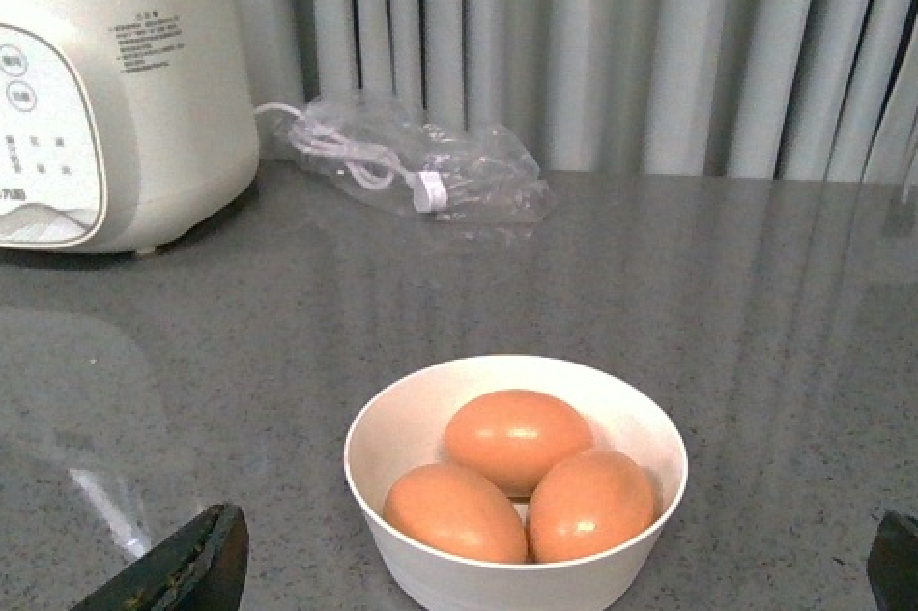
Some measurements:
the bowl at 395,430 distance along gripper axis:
0.16 metres
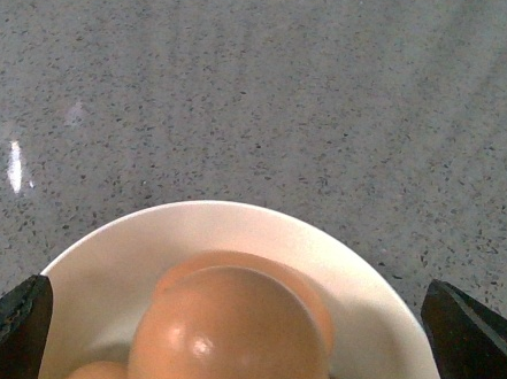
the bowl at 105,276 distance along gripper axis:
0.03 metres
